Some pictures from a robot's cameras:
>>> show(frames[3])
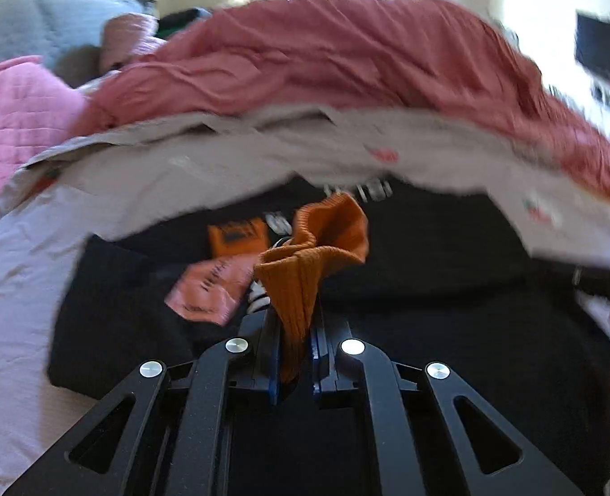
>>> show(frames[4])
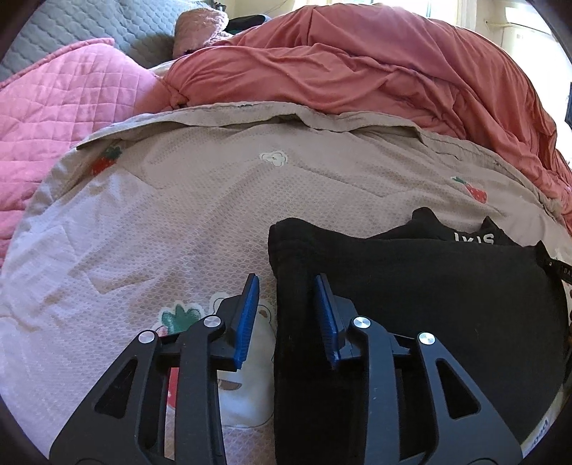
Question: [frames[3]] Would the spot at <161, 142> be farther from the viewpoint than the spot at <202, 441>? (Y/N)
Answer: Y

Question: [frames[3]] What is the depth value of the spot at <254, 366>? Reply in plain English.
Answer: It's roughly 0.073 meters from the lens.

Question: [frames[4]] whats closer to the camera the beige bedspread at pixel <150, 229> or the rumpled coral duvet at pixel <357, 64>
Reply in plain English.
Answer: The beige bedspread sits closer.

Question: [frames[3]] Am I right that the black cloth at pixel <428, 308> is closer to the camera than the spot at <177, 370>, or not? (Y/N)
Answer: N

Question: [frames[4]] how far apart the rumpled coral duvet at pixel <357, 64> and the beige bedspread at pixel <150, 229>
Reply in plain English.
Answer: Best guess: 0.454 meters.

